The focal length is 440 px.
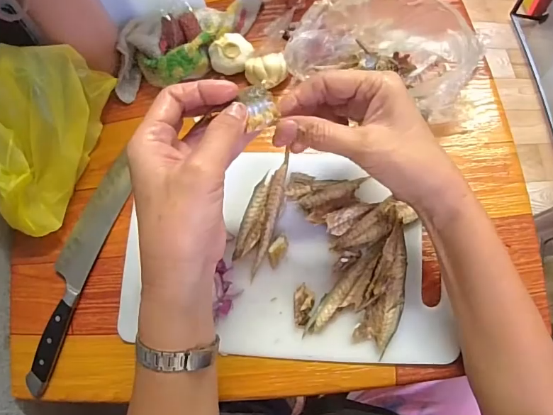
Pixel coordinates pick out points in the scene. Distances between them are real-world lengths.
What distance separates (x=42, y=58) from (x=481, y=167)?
0.44m

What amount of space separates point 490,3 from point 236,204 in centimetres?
143.2

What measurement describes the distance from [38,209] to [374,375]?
37.4 cm

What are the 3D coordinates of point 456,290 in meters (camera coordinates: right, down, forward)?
(0.143, 0.064, 0.321)

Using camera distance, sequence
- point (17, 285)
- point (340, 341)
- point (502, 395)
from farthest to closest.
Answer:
point (17, 285) → point (340, 341) → point (502, 395)

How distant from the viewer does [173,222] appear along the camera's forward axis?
25.7 centimetres

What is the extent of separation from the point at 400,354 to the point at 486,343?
0.08 m

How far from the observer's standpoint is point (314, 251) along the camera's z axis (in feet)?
1.31

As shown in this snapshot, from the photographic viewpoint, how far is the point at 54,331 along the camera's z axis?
0.39 meters

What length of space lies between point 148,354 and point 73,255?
19.9cm

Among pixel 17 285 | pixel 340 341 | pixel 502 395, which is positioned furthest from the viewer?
pixel 17 285

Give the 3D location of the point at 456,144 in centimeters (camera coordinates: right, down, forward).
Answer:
(18.4, -6.6, 41.9)

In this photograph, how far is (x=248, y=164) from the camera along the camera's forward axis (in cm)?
43.0

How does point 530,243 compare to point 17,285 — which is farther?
point 17,285

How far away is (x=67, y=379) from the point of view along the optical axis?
0.39m

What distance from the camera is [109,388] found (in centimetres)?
39.4

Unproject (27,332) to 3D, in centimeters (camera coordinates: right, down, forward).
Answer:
(-27.2, 13.2, 40.5)

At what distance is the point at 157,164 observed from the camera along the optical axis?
26.7cm

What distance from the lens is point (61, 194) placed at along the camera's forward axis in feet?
1.38

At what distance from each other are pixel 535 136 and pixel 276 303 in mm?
1137

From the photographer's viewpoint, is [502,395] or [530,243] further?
[530,243]

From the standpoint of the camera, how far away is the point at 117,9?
1.476 feet
